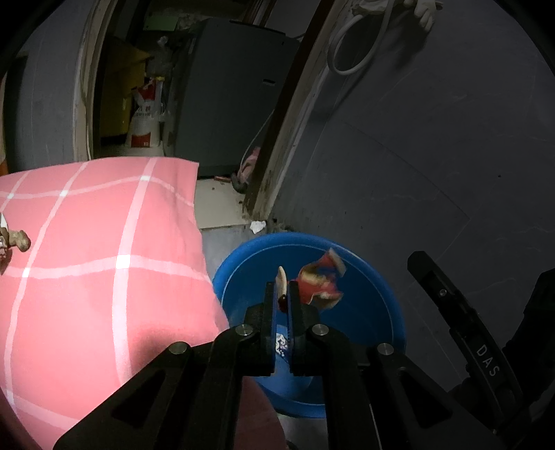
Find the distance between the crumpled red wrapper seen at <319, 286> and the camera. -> approx. 12.1 cm
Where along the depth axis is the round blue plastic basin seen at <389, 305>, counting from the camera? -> approx. 27.8 cm
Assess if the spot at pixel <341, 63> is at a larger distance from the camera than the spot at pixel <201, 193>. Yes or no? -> no
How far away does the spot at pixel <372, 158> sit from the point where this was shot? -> approx. 58.5 cm
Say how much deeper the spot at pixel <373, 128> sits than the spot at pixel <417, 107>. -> approx. 13.9 cm
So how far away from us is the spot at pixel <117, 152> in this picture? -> approx. 102.2 cm
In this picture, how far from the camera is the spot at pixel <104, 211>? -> approx. 13.0 cm
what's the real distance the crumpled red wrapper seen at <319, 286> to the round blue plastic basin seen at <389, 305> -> approx. 22.5 cm
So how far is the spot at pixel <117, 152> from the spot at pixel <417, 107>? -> approx. 157.2 cm
